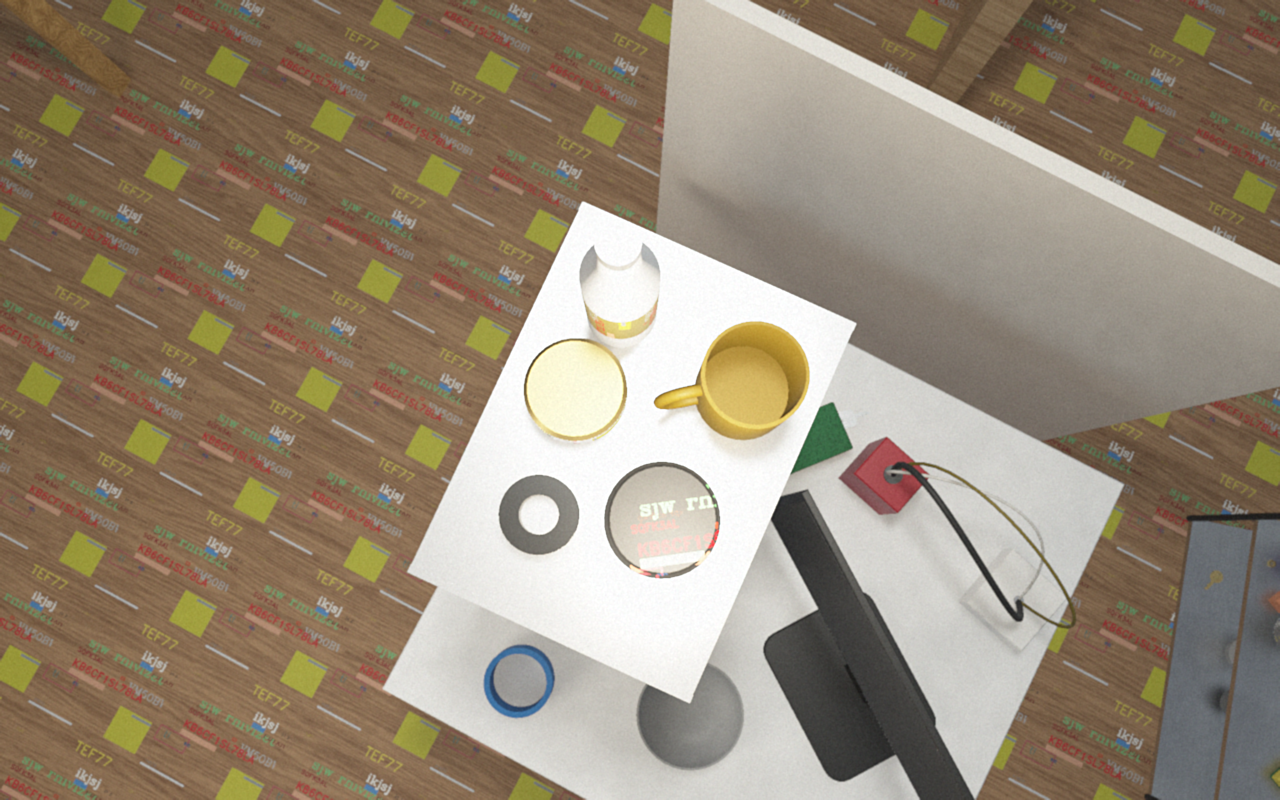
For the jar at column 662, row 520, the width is 0.086 m.
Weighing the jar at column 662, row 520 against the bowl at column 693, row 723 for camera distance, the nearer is the jar.
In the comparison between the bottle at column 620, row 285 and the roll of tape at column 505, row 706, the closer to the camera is the bottle.
